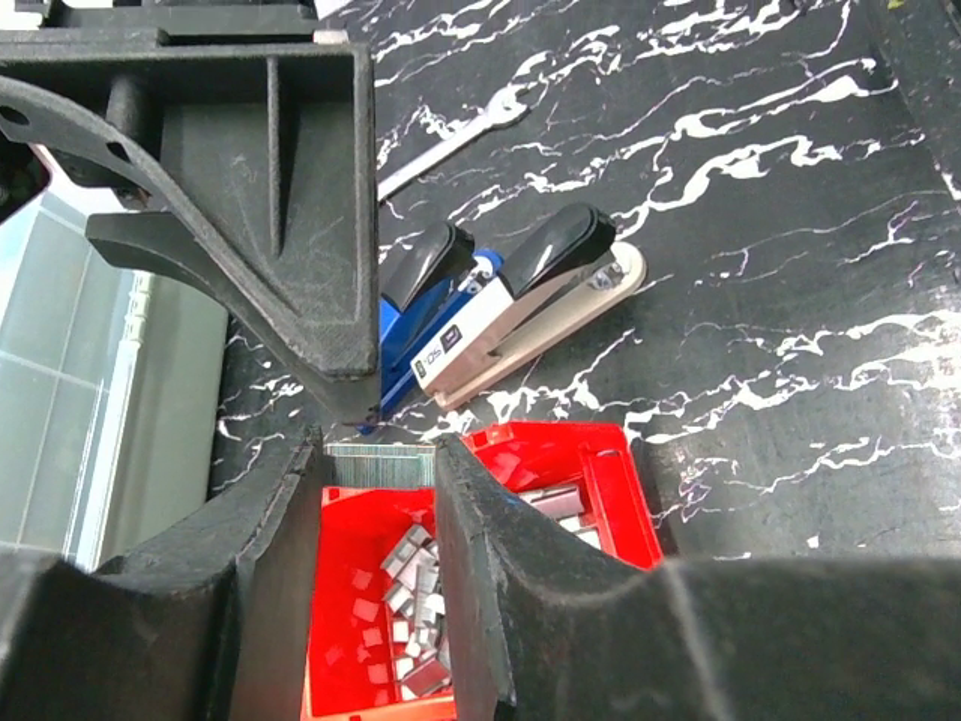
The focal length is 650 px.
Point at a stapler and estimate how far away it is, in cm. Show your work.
Location: (556, 286)
Endpoints: (414, 373), (614, 240)
Size in pixels = √((614 − 414)² + (373 − 240)²) = 240 px
Physical size ≈ 14.0 cm
Depth = focal length × physical size / size in pixels = 650 × 14.0 / 240 = 37.9 cm
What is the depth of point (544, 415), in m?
0.39
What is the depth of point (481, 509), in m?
0.09
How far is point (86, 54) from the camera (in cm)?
15.8
